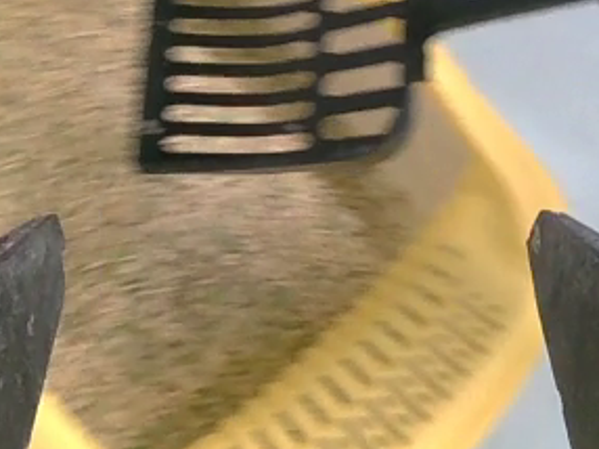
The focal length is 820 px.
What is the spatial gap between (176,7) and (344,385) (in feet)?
0.56

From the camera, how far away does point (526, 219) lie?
374 mm

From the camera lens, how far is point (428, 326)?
0.36 meters

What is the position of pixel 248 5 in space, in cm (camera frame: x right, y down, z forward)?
(-1.8, -7.8, 28.4)

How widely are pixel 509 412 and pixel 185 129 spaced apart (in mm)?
259

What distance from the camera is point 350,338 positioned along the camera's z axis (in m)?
0.36

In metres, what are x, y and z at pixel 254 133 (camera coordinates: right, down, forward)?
(-0.015, -0.031, 0.273)

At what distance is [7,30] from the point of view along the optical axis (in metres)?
0.44

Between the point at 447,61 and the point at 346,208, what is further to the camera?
the point at 346,208

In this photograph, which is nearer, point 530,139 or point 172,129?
point 172,129

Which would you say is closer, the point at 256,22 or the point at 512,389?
the point at 256,22

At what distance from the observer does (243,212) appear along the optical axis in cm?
43.4

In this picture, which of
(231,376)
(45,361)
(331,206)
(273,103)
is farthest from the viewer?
(331,206)

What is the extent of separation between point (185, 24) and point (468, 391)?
0.626 ft

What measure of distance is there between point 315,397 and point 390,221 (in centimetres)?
14.3

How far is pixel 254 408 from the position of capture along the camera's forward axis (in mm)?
353

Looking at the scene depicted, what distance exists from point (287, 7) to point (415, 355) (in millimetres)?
164

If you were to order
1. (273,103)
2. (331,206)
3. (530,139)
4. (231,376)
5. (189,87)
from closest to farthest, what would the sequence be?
(273,103), (189,87), (231,376), (331,206), (530,139)

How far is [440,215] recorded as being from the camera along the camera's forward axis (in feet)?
1.30

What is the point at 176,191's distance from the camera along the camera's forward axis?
42.8cm

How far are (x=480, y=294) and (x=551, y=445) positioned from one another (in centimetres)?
12.6

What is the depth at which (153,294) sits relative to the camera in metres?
0.41

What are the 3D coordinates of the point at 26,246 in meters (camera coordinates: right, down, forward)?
(-0.046, 0.004, 0.138)
